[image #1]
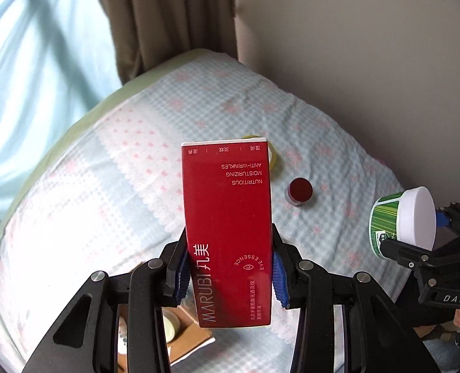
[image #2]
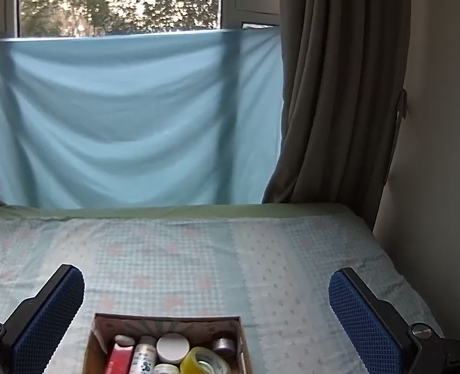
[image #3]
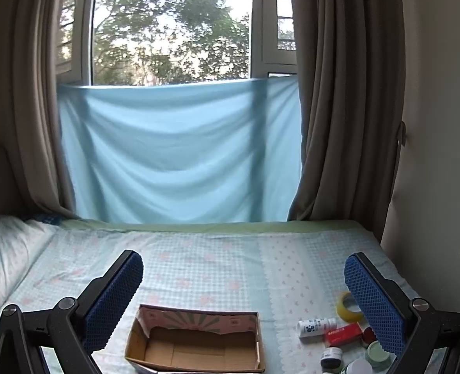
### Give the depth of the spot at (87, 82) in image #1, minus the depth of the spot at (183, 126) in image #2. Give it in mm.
-544 mm.

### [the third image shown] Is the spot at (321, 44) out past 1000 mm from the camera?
No.

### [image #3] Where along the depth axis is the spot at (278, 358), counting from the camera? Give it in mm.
491 mm.

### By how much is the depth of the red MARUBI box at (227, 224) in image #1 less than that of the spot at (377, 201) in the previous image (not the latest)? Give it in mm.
1021 mm.

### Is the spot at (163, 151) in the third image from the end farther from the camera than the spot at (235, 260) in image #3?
No.

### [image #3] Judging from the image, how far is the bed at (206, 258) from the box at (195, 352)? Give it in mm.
381 mm.

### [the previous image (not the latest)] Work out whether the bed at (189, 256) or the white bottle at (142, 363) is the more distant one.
The bed.

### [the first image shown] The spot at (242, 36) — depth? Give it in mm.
652 mm.

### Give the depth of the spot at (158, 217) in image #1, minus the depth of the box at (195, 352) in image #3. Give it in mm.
-81 mm.

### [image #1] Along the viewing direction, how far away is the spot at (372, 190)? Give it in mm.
452 mm.

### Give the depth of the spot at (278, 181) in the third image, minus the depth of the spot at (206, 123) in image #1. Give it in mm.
692 mm.

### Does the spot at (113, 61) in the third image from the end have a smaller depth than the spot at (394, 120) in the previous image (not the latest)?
Yes.

